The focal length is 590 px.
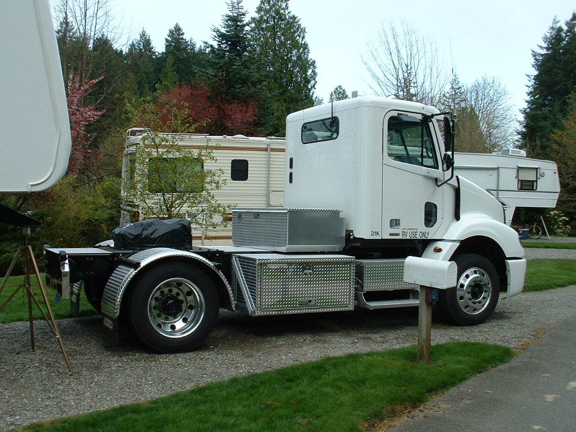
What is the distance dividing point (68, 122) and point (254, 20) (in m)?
42.2

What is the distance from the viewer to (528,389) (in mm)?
5422

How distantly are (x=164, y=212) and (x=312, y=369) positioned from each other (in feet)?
19.4

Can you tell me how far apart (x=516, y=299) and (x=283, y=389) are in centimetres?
684

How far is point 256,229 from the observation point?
25.5ft

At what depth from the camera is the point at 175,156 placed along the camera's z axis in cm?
1105

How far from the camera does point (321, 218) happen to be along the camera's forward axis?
7320 millimetres

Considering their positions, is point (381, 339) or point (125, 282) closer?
point (125, 282)

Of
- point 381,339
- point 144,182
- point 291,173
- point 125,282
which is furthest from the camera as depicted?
point 144,182

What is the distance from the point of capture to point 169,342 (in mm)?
6215

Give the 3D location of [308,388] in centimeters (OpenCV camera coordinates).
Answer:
(18, 150, 512)

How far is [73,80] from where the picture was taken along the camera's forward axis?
20906 millimetres

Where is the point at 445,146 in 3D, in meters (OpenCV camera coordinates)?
(2.10, -0.92, 7.85)

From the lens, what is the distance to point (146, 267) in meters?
6.18

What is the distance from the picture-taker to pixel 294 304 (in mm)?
6840

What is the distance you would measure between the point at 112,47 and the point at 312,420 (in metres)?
23.0

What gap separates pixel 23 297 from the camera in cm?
805

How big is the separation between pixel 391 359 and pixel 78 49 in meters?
21.2

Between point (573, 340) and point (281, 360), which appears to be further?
point (573, 340)

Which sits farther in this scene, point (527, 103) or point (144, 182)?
point (527, 103)

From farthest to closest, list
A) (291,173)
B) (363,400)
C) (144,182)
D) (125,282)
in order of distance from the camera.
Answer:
1. (144,182)
2. (291,173)
3. (125,282)
4. (363,400)

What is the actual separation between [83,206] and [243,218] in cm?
766

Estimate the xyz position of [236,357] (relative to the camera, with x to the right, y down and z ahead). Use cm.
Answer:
(-54, 150, 624)
